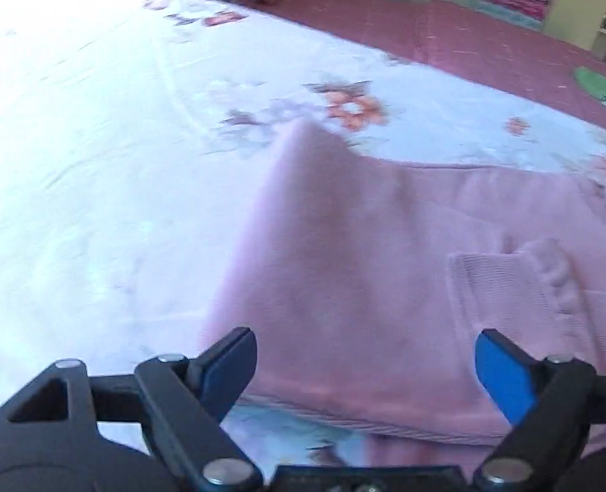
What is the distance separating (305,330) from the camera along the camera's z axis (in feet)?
0.678

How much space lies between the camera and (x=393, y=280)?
24.3 cm

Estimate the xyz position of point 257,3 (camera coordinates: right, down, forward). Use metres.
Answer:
(-0.173, -0.789, 1.404)

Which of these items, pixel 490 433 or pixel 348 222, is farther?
pixel 348 222

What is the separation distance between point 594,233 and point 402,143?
16.7 cm

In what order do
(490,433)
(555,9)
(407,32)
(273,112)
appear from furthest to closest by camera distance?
(555,9), (407,32), (273,112), (490,433)

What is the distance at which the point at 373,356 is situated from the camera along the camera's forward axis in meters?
0.209

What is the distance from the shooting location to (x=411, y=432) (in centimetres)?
18.7

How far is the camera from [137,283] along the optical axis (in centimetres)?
22.8

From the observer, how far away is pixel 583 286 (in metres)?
0.263

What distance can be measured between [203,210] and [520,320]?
19.0cm

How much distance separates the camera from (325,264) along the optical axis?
0.767ft

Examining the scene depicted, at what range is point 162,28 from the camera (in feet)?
1.357

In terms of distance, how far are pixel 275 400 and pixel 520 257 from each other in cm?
17.5

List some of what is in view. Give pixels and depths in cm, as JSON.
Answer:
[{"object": "white floral sheet", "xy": [33, 150], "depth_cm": 27.5}]

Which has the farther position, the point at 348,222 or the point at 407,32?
the point at 407,32

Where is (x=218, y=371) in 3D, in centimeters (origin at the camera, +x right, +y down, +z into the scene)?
(-2.1, 3.1, 11.2)

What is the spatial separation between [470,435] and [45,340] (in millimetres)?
197
